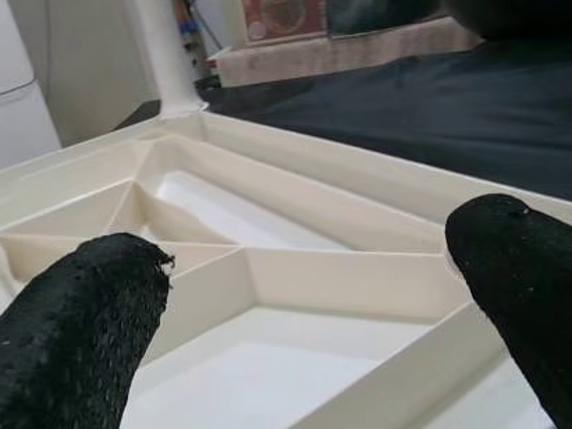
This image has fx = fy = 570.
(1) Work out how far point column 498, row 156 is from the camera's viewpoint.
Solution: 15.4 inches
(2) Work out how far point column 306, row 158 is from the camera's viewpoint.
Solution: 16.7 inches
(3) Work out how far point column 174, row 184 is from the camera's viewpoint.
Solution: 19.6 inches
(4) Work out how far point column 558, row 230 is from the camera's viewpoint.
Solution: 3.2 inches
